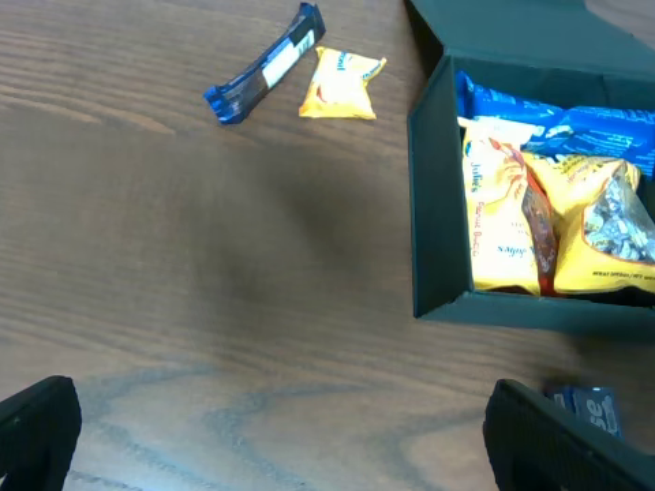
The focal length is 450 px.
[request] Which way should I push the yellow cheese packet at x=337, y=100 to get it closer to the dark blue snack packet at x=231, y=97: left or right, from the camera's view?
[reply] left
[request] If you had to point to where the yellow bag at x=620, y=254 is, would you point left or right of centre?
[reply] right
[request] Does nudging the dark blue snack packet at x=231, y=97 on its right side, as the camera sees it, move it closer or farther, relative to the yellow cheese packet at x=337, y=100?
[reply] farther
